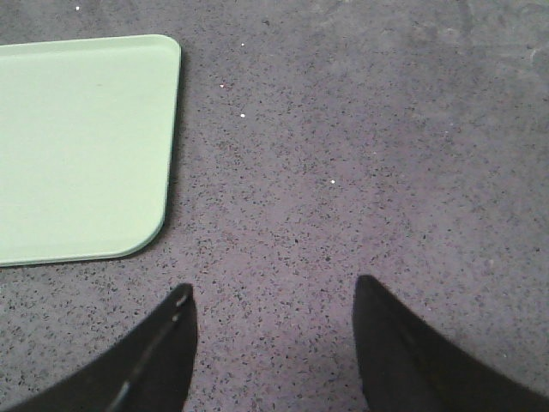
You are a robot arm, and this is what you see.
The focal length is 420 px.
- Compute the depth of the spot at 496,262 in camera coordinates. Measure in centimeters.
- Approximately 30.0 cm
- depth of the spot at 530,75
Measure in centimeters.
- Approximately 41.3 cm
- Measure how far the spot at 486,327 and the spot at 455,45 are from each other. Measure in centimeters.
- Approximately 30.2 cm
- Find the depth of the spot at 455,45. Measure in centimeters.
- Approximately 44.6 cm
